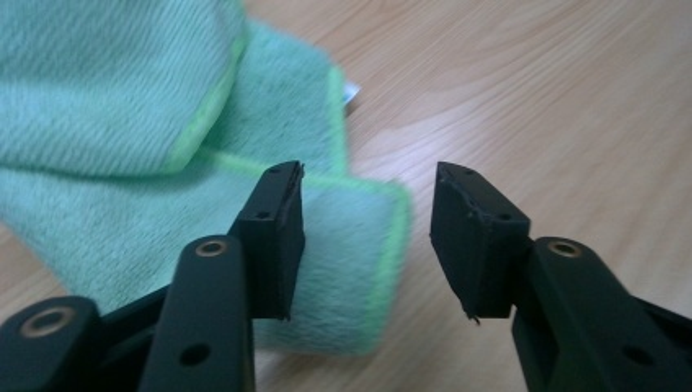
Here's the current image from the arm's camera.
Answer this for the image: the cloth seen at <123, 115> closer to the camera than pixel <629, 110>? Yes.
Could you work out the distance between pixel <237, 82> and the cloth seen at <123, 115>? 1.8 inches.
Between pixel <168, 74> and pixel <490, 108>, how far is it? 5.3 inches.
